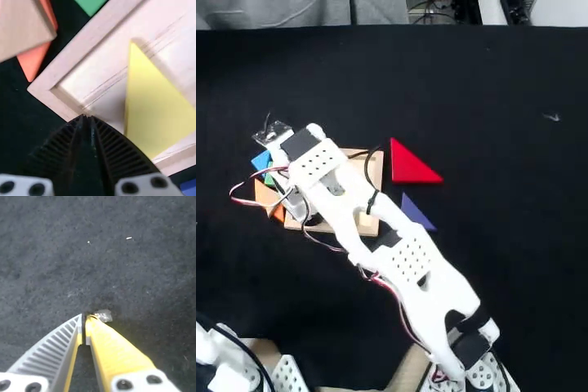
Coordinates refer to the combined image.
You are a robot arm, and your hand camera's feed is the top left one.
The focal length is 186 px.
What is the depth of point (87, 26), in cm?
9.1
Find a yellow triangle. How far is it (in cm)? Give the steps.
Pixel: (155, 106)
Opposite edges: (124, 121), (169, 81)
Span in pixels = √((169 - 124)² + (121 - 81)²) = 60 px
Physical span ≈ 3.9 cm
Depth = focal length × physical span / span in pixels = 186 × 3.9 / 60 = 12.1 cm
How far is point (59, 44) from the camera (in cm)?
10.0
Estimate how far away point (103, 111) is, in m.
0.13
